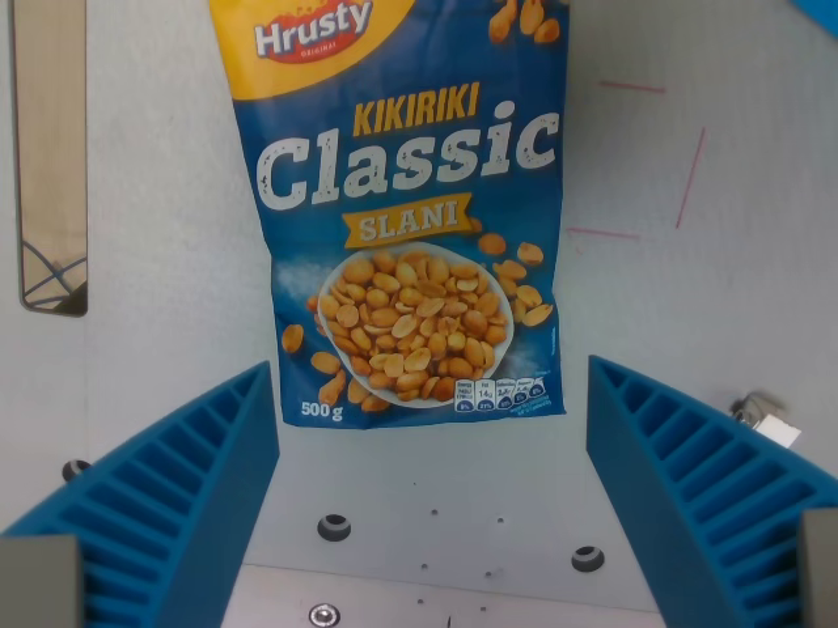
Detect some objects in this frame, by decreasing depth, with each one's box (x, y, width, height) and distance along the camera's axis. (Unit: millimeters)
small metal latch: [732, 391, 69, 56]; 394 mm
blue peanut bag: [210, 0, 360, 429]; 318 mm

